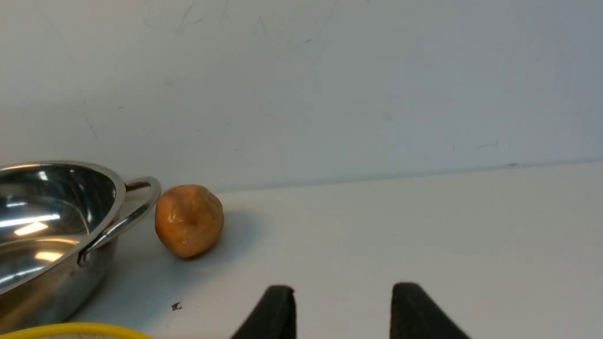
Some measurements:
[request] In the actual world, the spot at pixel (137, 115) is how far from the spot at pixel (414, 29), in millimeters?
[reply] 313 millimeters
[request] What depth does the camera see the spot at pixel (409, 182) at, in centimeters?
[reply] 57.4 centimeters
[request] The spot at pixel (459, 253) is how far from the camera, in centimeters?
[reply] 44.4 centimeters
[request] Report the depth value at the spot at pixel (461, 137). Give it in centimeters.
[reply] 56.6 centimeters
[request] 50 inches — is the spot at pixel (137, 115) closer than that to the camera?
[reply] yes
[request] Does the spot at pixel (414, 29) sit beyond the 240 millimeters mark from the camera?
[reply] yes
